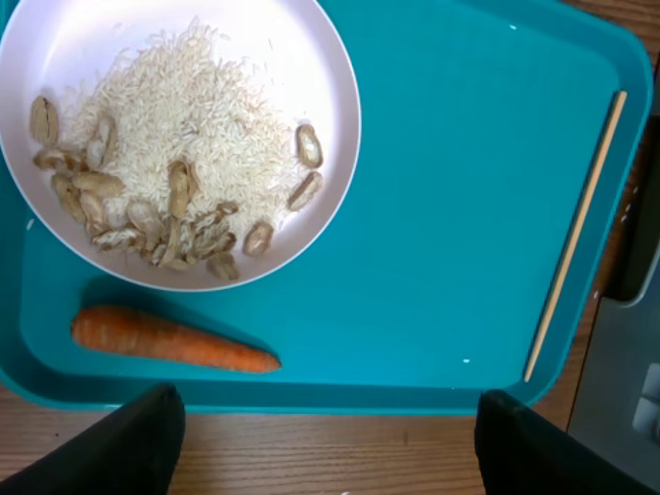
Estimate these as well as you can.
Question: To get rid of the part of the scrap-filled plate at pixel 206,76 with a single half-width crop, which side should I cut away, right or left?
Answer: Left

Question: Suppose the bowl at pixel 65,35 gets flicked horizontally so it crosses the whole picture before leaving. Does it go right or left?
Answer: Right

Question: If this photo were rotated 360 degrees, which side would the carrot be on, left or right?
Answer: Left

